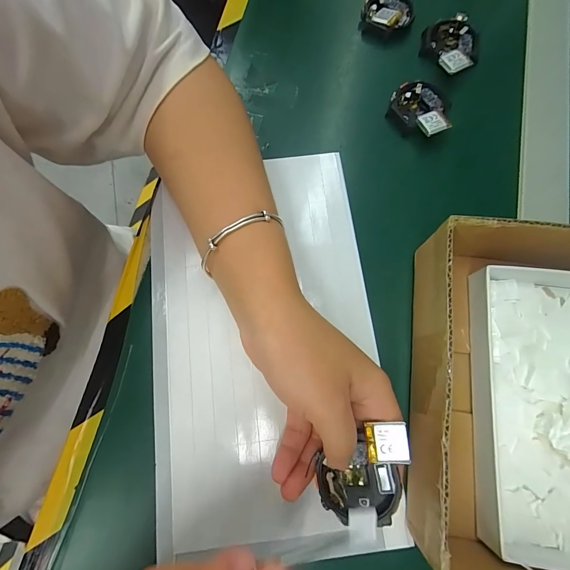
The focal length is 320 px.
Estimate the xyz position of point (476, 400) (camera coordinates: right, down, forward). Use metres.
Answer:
(0.135, 0.081, 0.224)

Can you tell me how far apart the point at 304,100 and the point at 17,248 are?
279mm

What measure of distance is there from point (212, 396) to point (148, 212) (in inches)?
6.32

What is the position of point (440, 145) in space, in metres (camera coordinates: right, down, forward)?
(0.136, -0.122, 0.279)

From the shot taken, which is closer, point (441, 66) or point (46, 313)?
point (46, 313)

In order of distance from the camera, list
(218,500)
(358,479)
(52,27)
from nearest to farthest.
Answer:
1. (52,27)
2. (358,479)
3. (218,500)

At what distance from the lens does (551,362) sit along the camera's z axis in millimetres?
224

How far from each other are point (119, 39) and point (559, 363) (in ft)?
1.144

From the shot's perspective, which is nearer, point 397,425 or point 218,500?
point 397,425

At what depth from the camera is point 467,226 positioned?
20.6 cm

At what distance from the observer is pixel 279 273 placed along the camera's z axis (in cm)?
19.4

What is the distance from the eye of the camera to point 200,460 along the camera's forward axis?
0.753 feet

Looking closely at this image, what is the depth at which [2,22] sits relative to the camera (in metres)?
0.146

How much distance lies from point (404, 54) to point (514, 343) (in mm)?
285

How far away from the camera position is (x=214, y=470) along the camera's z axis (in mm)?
228

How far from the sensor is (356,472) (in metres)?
0.198

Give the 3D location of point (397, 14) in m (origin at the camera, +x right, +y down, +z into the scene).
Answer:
(0.108, -0.259, 0.305)

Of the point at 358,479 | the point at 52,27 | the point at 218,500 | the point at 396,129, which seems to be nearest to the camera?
the point at 52,27

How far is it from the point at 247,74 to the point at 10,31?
0.725 ft

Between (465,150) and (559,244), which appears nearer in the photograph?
(559,244)

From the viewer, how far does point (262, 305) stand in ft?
0.603

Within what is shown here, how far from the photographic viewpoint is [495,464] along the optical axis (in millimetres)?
208

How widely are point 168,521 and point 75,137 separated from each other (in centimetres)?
26.3
